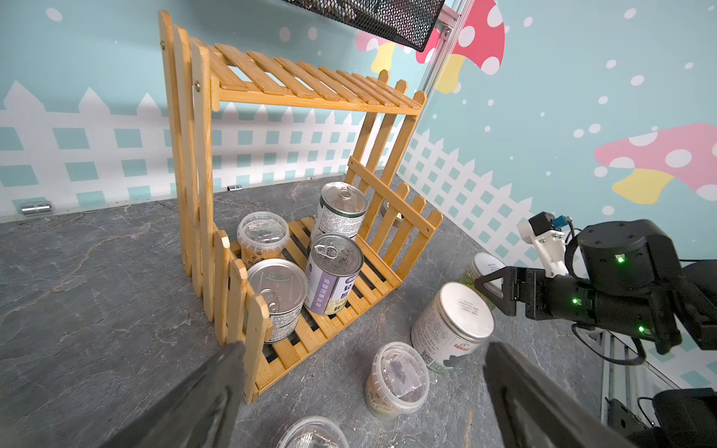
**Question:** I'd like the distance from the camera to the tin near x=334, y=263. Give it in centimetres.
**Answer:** Roughly 33.1 centimetres

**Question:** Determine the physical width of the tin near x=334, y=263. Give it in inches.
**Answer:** Roughly 2.6 inches

